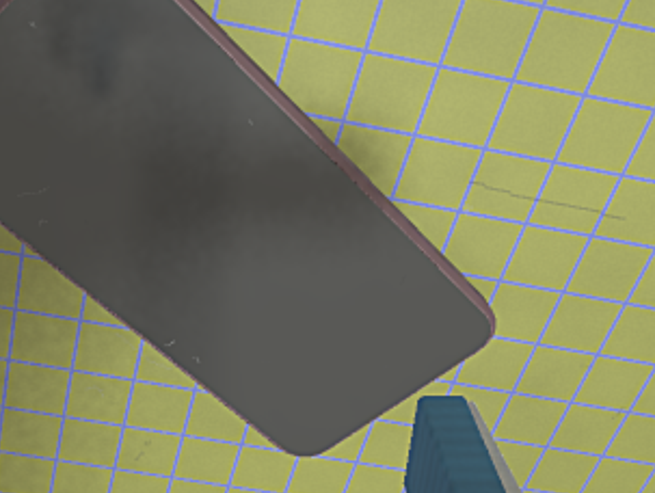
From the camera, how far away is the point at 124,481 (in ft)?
0.78

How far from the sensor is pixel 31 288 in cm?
19.6

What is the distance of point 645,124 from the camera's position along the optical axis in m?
0.20

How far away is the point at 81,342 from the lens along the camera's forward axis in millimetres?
208

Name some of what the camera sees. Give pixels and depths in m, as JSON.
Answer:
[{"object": "phone", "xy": [191, 195], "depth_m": 0.179}]

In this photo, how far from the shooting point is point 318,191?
0.604 feet

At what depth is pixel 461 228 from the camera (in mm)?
205

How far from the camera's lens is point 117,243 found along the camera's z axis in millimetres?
183
